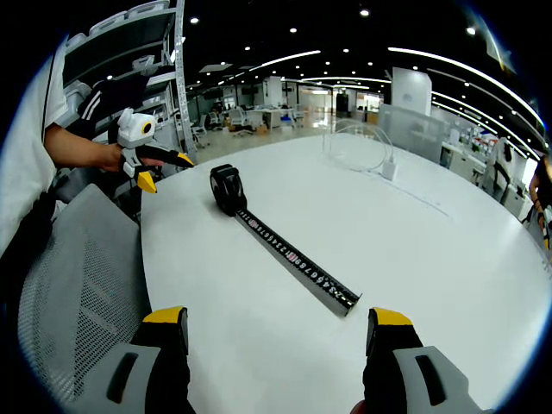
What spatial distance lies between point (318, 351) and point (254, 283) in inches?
4.37

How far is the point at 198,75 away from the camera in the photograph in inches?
158.13

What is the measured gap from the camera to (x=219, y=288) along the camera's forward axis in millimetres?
206

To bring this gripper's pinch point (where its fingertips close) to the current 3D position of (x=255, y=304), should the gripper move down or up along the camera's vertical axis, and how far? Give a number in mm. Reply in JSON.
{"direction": "down", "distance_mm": 34}

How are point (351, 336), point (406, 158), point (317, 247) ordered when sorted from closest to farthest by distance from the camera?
point (351, 336) < point (317, 247) < point (406, 158)

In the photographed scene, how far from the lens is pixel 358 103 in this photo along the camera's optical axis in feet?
15.424

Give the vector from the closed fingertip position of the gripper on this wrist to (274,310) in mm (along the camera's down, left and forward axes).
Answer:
(37, 9, 56)

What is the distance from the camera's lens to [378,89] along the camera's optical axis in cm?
422.9

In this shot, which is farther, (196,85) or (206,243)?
(196,85)

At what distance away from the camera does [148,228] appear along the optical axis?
0.328m

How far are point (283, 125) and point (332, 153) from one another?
4.761m

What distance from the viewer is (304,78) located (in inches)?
186.08

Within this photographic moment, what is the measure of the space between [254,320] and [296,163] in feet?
1.522

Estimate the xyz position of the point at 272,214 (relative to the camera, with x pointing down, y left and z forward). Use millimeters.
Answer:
(-9, 11, 331)

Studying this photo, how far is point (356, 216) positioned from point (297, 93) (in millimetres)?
6134

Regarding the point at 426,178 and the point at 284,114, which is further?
the point at 284,114

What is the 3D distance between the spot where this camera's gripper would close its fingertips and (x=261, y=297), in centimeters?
7.8

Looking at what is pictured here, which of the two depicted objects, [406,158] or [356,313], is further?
[406,158]

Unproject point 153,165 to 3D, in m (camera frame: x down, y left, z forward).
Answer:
(-0.121, 0.280, 0.323)

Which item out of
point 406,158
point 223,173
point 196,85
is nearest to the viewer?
point 223,173

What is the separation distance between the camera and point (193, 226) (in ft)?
1.059

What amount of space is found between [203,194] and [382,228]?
0.403m

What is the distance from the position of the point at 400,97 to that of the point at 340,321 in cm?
576.0

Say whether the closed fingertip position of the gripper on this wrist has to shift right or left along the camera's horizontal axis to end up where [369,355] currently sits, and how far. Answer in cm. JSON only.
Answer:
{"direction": "right", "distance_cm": 4.1}

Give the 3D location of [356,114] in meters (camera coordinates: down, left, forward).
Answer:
(-3.452, -2.544, 4.876)

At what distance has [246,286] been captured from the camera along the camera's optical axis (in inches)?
8.21

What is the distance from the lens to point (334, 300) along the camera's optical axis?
0.185 m
